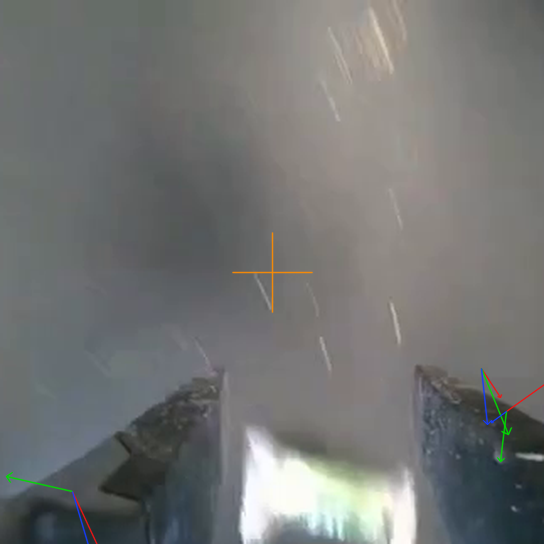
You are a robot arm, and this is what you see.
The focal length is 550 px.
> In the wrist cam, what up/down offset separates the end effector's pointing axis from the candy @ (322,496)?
Around 10.2 cm down, I think.
